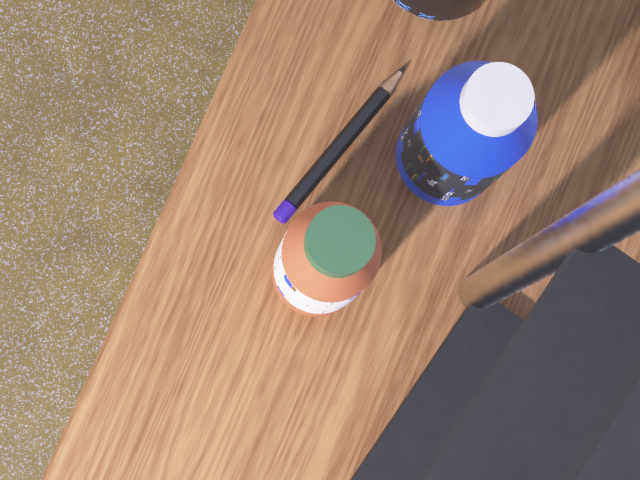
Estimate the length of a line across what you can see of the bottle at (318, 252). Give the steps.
Real span ≈ 4.4 cm
Edges: (290, 224), (359, 293)
Apparent span = √((359 − 290)² + (293 − 224)²) = 98 px
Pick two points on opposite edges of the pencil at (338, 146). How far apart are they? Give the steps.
Real span ≈ 10.3 cm
Edges: (278, 219), (405, 66)
Apparent span = √((405 − 278)² + (219 − 66)²) = 199 px
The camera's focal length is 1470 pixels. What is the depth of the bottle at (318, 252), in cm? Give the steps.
Distance from the camera = focal length × real span ÷ apparent span = 1470 × 4.4 ÷ 98 = 66.0 cm
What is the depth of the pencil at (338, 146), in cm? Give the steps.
Distance from the camera = focal length × real span ÷ apparent span = 1470 × 10.3 ÷ 199 = 76.1 cm
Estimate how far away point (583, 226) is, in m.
0.52
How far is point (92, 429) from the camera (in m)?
0.71
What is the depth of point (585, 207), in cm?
51.6
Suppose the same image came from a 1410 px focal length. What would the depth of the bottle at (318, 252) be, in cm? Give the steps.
Distance from the camera = focal length × real span ÷ apparent span = 1410 × 4.4 ÷ 98 = 63.3 cm
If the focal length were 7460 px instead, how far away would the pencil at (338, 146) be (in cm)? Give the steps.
Distance from the camera = focal length × real span ÷ apparent span = 7460 × 10.3 ÷ 199 = 386.1 cm
